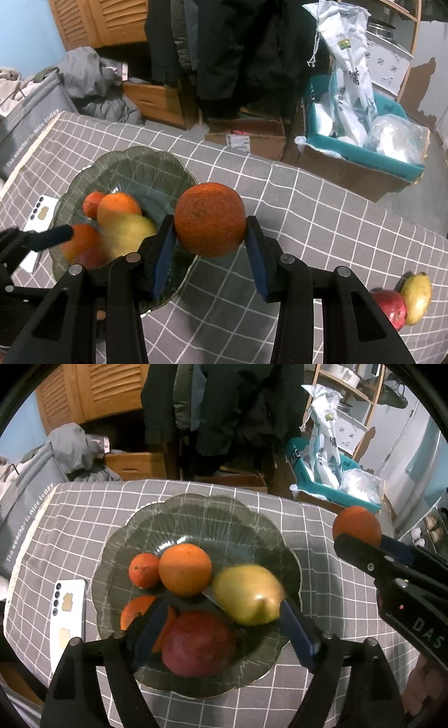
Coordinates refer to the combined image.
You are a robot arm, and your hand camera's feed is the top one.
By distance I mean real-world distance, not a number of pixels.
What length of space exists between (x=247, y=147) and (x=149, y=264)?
600 millimetres

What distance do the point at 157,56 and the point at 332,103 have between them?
49.5 centimetres

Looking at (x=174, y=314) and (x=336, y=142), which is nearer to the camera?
(x=174, y=314)

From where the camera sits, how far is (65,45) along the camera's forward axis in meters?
0.614

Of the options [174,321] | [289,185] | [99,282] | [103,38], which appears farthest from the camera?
[103,38]

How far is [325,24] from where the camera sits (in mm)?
253

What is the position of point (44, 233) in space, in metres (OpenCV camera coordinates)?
(-0.169, 0.053, 0.125)

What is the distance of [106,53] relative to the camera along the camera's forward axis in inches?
26.42

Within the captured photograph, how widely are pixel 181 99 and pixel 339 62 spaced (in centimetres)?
58.9

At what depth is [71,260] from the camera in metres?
0.183

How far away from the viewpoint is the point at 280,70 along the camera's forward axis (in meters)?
0.439

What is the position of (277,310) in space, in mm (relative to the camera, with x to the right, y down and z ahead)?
(64, 148, 187)

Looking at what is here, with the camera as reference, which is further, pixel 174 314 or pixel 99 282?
pixel 174 314

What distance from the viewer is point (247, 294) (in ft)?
0.630

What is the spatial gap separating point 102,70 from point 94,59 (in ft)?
0.214

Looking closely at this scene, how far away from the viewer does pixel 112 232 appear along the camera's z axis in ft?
0.638

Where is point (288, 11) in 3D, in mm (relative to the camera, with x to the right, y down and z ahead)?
(157, -379, 303)

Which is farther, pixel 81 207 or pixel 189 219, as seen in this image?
pixel 81 207

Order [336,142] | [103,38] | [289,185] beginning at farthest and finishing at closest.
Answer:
[103,38] > [336,142] > [289,185]

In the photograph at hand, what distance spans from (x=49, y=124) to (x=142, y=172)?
1.262ft

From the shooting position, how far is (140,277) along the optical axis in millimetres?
66

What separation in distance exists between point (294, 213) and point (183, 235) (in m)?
0.183

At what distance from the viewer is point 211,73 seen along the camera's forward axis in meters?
0.420
